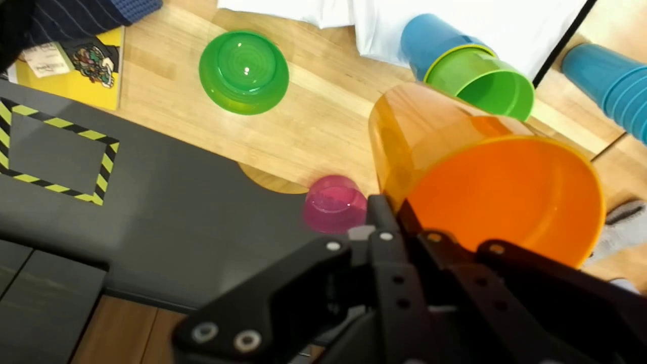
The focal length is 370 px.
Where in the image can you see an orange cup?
(515, 187)

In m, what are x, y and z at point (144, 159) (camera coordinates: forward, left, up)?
(1.749, 0.845, 0.106)

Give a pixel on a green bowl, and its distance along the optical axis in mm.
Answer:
[243,72], 532 mm

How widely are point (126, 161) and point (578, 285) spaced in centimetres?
192.9

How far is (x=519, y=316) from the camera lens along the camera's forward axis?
0.271 ft

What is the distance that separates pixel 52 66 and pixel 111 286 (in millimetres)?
2221

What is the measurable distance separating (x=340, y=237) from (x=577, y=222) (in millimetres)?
130

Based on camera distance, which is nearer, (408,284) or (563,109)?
(408,284)

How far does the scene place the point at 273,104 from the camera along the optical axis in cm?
52.5

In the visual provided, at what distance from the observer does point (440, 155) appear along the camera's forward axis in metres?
0.147

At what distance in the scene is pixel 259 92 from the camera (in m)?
0.546

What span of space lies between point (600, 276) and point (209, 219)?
5.618 feet

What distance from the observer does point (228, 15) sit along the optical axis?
487mm

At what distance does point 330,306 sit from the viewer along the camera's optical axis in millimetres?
122

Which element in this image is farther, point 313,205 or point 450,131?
point 313,205

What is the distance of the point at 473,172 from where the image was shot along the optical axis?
0.721ft

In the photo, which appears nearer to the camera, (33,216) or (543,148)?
(543,148)

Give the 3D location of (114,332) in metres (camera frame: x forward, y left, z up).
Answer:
(2.141, 1.210, -0.869)

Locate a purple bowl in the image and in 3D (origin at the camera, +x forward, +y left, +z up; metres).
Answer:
(335, 205), at (0.701, -0.022, -0.044)

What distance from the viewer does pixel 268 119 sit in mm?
587
